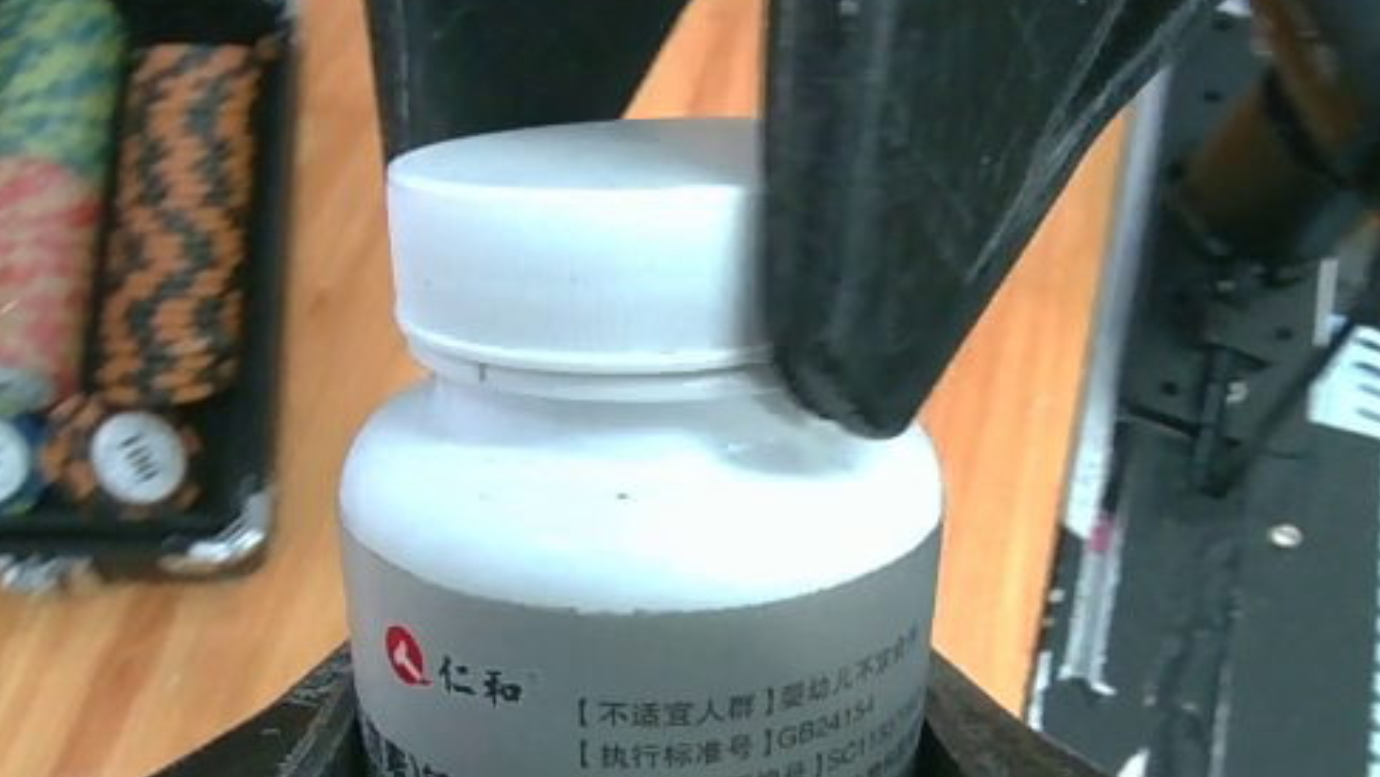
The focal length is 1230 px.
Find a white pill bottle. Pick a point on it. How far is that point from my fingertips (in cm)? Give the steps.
Where the fingertips would meet: pixel (647, 638), depth ≈ 14.9 cm
White pill bottle: pixel (641, 554), depth ≈ 8.3 cm
Forward = object depth - fingertip depth = 8.3 - 14.9 = -6.6 cm
Right of the fingertips ≈ 0.0 cm
Down from the fingertips ≈ -1.3 cm
Total distance = sqrt(forward^2 + right^2 + down^2) = sqrt((-6.6)^2 + 0.0^2 + (-1.3)^2) = 6.7 cm
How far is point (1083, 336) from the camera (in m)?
0.451
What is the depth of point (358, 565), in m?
0.093
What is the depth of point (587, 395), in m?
0.084
